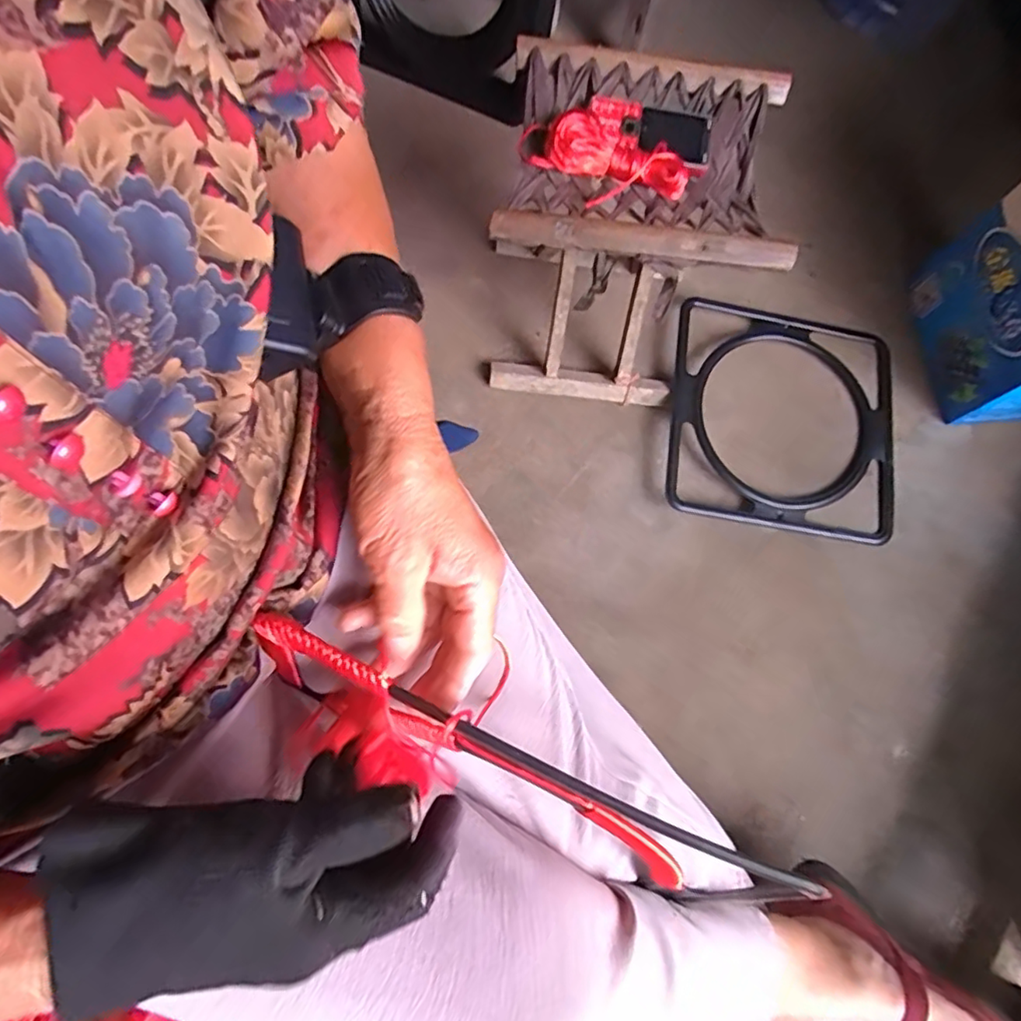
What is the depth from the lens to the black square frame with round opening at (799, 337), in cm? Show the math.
Edge pixels: (781, 314), (781, 530)
True size across the line of sight ≈ 30.4 cm
Apparent size = 530 - 314 = 216 px
Focal length ≈ 590 px
Depth = focal length × true size / apparent size = 590 × 30.4 / 216 = 83.0 cm
